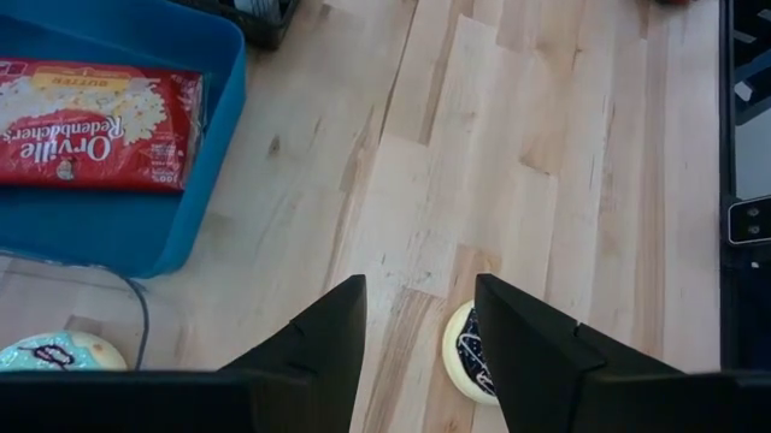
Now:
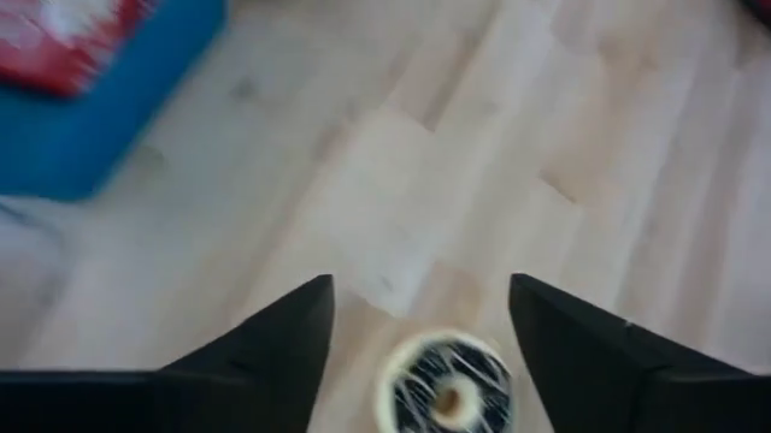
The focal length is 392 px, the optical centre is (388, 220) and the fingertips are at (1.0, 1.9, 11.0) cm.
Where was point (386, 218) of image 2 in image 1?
[412, 222]
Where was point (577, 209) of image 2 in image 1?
[552, 180]
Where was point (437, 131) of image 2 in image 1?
[431, 145]
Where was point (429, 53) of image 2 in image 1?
[409, 83]
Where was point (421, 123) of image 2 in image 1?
[417, 141]
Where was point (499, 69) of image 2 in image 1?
[466, 83]
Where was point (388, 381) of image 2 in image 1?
[453, 344]
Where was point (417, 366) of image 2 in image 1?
[468, 330]
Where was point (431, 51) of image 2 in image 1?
[411, 81]
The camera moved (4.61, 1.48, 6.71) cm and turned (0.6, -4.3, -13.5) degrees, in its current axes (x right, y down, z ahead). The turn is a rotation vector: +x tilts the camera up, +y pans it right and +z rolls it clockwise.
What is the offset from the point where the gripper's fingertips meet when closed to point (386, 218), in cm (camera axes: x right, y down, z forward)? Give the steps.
In image 1: (412, 222)
Lens distortion: small
Corrected for the turn = (412, 222) rotated by (-0.6, 4.3, 13.5) degrees = (440, 235)
Shift in x = 440 - 386 = 54 px
Pixels from centre = 440 - 388 = 52 px
Depth = (focal length × move right - pixels from centre × move ahead) / shift = (392 × 4.61 - 52 × 6.71) / 54 = (1807.12 - 348.92) / 54 = 1458.2 / 54 = 27.0 cm
Right of the camera = (x - centre x) × depth / focal length = (386 - 388) × 27.0 / 392 = -0.1 cm
Down from the camera = (y - centre y) × depth / focal length = (218 - 220) × 27.0 / 392 = -0.1 cm
From the fingertips = (right, down, depth) - fingertips = (-0.1, -0.1, 27.0) - (1.0, 1.9, 11.0) = (-1.1, -2.0, 16.0) cm
Between the fingers? no
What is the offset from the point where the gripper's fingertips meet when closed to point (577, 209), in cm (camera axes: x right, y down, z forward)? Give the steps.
In image 1: (552, 180)
Lens distortion: small
Corrected for the turn = (552, 180) rotated by (-0.6, 4.3, 13.5) degrees = (592, 227)
Shift in y = 227 - 209 = 18 px
Pixels from centre = 227 - 220 = 7 px
Depth = (focal length × move down - pixels from centre × move ahead) / shift = (392 × 1.48 - 7 × 6.71) / 18 = (580.16 - 46.97) / 18 = 533.19 / 18 = 29.6 cm
Right of the camera = (x - centre x) × depth / focal length = (577 - 388) × 29.6 / 392 = 14.3 cm
Down from the camera = (y - centre y) × depth / focal length = (209 - 220) × 29.6 / 392 = -0.8 cm
From the fingertips = (right, down, depth) - fingertips = (14.3, -0.8, 29.6) - (1.0, 1.9, 11.0) = (13.3, -2.7, 18.6) cm
Between the fingers? no
